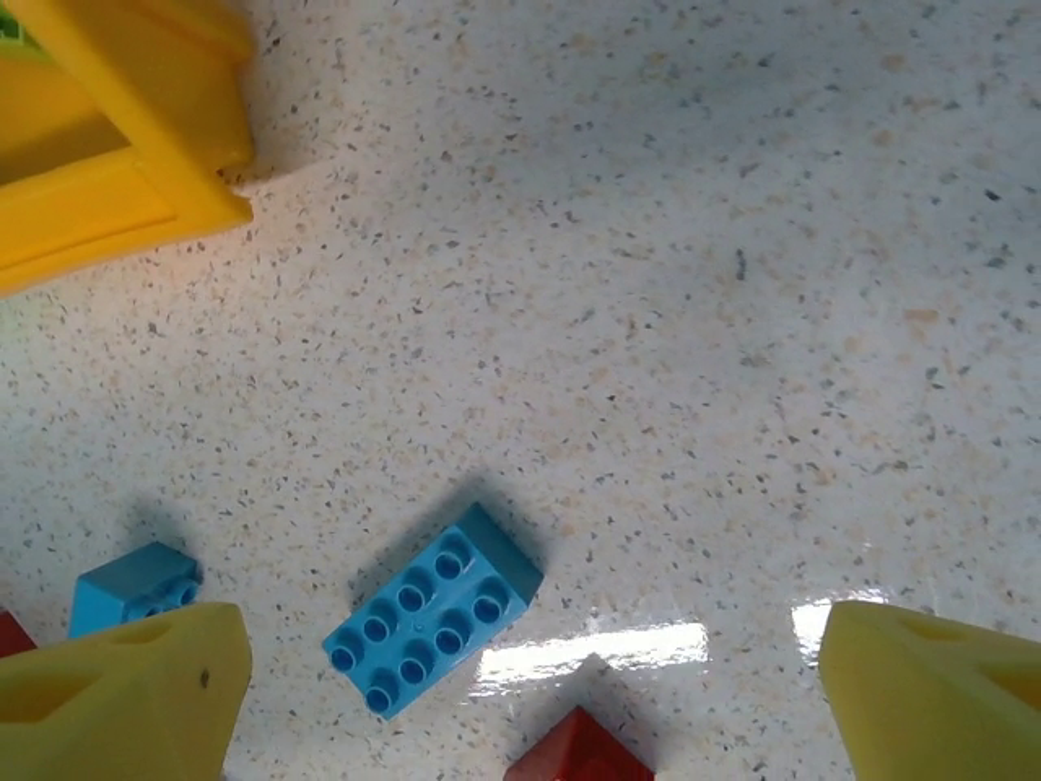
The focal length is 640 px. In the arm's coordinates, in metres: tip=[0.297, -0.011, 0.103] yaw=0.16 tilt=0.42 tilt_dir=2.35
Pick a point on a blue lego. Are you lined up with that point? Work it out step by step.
Blue lego: at (431, 607)
Spot straight below the gripper: (612, 478)
Error right in the image ≈ -0.049 m
Error up in the image ≈ -0.037 m
Image right, in the arm's axes = (cos(yaw), sin(yaw)) = (cos(0.16), sin(0.16)) = (0.987, 0.159)
Image up, in the arm's axes = (-sin(yaw), cos(yaw)) = (-0.159, 0.987)
Move = error right * image right + error up * image up = -0.049 * (0.987, 0.159) + (-0.037) * (-0.159, 0.987) = (-0.042, -0.044) m
Goal = tip + move = (0.297, -0.011) + (-0.042, -0.044) = (0.255, -0.055) m
Length of the move = sqrt((-0.042)^2 + (-0.044)^2) = 0.061 m
Lined up (within 0.02 m)? 0.061 >= 0.02, so no
